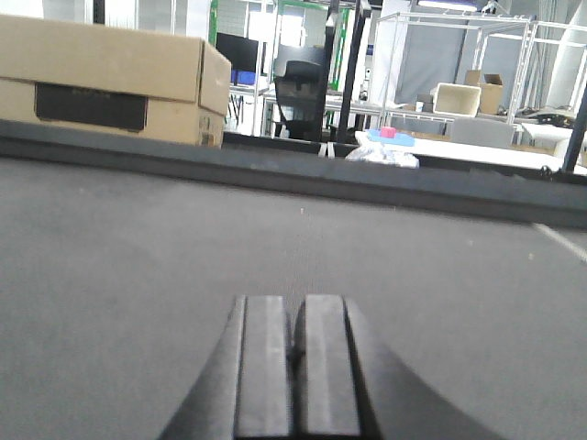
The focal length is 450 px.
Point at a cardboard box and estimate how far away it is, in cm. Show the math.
Position in the image: (83, 77)
Endpoints: (104, 131), (118, 29)
Size in pixels = √((118 - 104)² + (131 - 29)²) = 103 px
Physical size ≈ 21.0 cm
Depth = focal length · physical size / size in pixels = 450 · 21.0 / 103 = 91.7 cm
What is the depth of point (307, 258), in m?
0.623
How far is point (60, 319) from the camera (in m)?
0.424
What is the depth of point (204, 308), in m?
0.489
